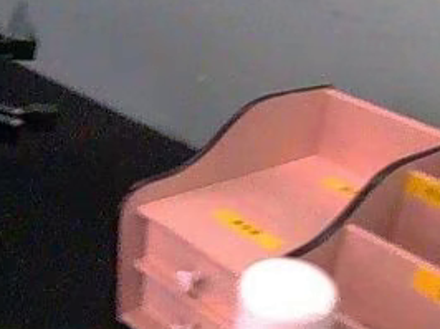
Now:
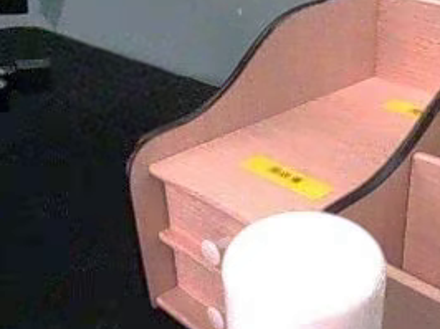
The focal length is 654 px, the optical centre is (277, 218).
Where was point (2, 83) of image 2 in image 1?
[18, 121]
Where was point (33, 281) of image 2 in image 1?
[13, 290]
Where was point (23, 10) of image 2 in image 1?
[29, 57]
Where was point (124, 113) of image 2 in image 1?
[88, 152]
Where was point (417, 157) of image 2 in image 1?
[349, 227]
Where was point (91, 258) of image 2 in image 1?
[63, 276]
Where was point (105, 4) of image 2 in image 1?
[74, 49]
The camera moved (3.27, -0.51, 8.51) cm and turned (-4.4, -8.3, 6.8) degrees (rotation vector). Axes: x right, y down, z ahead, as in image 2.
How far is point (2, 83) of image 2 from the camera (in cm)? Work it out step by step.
In image 1: (18, 121)
Lens distortion: small
Without the rotation = (18, 121) rotated by (4.4, 8.3, -6.8) degrees = (108, 100)
Shift in x = 108 − 2 = 106 px
Pixels from centre = 108 − 277 = -169 px
Depth = (focal length × move right − pixels from centre × move ahead) / shift = (654 × 3.27 − (-169) × 8.51) / 106 = (2138.58 − (-1438.19)) / 106 = 3576.77 / 106 = 33.7 cm
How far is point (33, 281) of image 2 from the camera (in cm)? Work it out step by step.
In image 1: (13, 290)
Lens distortion: small
Without the rotation = (13, 290) rotated by (4.4, 8.3, -6.8) degrees = (126, 261)
Shift in x = 126 − 33 = 93 px
Pixels from centre = 126 − 277 = -151 px
Depth = (focal length × move right − pixels from centre × move ahead) / shift = (654 × 3.27 − (-151) × 8.51) / 93 = (2138.58 − (-1285.01)) / 93 = 3423.59 / 93 = 36.8 cm
